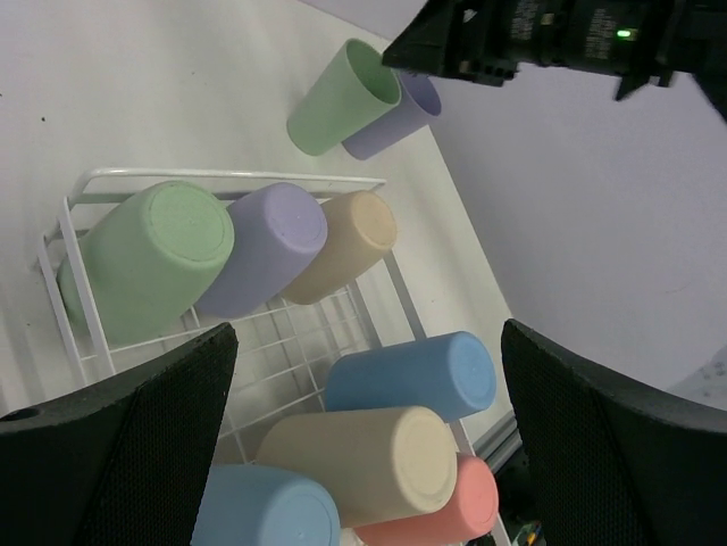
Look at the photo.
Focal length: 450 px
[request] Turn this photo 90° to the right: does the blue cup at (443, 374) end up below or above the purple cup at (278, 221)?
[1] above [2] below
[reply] [2]
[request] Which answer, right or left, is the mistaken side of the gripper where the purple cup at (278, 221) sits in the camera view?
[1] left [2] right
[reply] [2]
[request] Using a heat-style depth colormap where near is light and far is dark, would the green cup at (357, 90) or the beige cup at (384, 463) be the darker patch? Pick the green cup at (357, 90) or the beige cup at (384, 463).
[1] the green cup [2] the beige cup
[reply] [1]
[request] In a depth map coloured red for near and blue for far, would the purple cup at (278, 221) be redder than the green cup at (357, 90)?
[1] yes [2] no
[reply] [1]
